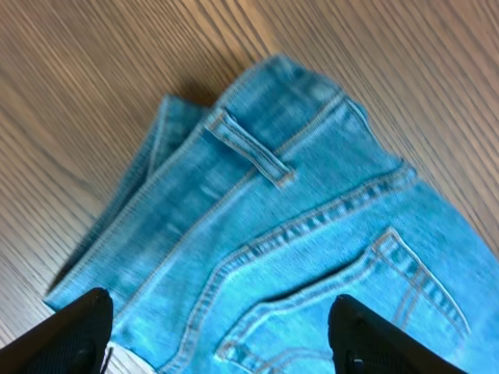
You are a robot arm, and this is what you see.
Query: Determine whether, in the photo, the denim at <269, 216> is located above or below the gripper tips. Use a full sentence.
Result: In the photo, the denim at <269, 216> is above the gripper tips.
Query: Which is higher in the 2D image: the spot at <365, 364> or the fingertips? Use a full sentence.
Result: The fingertips are higher in the 2D image.
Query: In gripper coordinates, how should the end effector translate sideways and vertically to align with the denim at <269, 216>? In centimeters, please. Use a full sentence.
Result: In the gripper's own frame, pointing the fingers straight at the denim at <269, 216> calls for a shift of 3.3 centimetres right and 5.1 centimetres down.
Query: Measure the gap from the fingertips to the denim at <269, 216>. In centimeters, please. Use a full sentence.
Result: The distance from the fingertips to the denim at <269, 216> is 14.8 centimetres.
